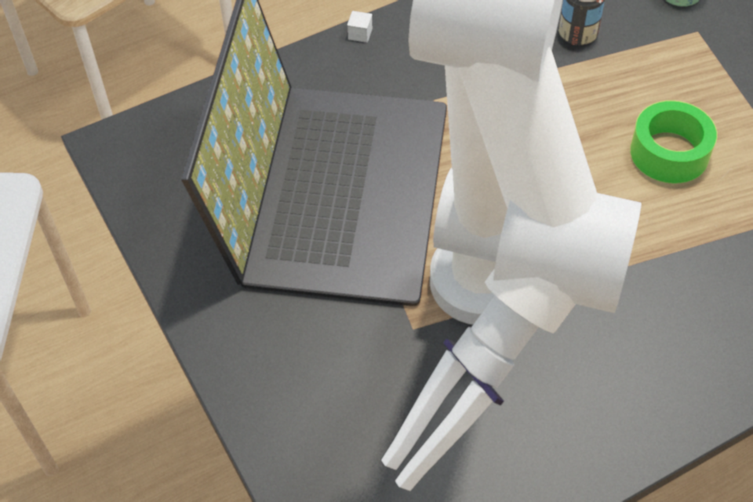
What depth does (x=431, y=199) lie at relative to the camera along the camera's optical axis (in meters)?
1.53

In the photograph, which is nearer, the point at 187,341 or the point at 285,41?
the point at 187,341

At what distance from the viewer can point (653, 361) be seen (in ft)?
4.59

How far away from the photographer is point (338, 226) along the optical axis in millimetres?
1510

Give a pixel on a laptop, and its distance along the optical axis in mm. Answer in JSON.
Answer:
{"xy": [312, 177], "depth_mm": 1559}

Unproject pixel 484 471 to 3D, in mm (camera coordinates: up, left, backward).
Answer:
(-257, -126, -1319)

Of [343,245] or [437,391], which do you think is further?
[343,245]

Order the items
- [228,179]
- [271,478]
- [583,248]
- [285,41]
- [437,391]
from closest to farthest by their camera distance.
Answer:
[583,248], [437,391], [271,478], [228,179], [285,41]

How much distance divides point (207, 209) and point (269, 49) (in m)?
0.32

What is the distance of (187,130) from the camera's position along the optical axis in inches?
64.17

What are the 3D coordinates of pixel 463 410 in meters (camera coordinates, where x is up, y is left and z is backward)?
(-0.142, -0.077, -1.001)

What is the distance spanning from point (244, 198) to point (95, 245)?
1.26m

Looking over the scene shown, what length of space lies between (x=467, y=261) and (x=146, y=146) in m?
0.53

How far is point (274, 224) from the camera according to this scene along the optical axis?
1.51 m

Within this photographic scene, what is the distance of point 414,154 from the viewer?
158.1 centimetres

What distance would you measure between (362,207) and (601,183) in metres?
0.33

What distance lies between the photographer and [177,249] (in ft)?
4.95

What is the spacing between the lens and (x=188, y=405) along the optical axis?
2.38m
